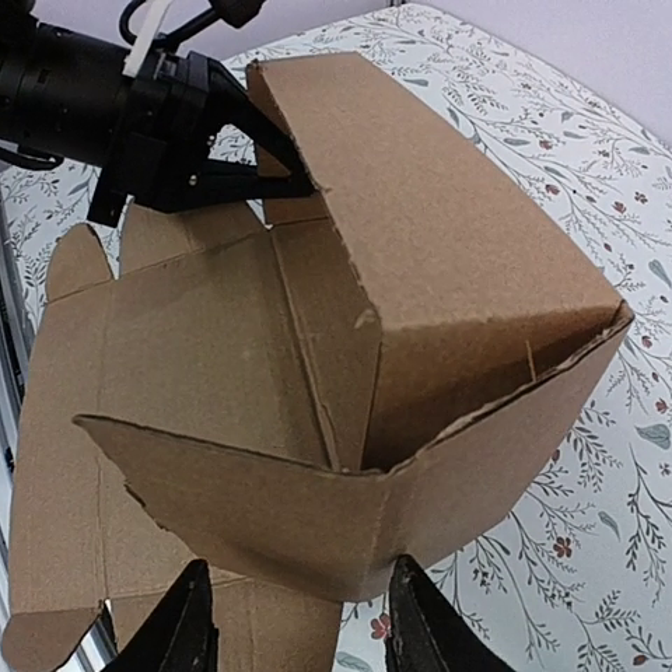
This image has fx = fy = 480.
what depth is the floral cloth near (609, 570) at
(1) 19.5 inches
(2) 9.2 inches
2
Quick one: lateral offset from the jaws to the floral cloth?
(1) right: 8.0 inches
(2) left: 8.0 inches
1
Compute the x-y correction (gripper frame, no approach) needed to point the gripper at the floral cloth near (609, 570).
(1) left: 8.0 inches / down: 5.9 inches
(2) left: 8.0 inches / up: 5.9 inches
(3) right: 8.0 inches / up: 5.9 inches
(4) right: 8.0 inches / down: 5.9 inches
4
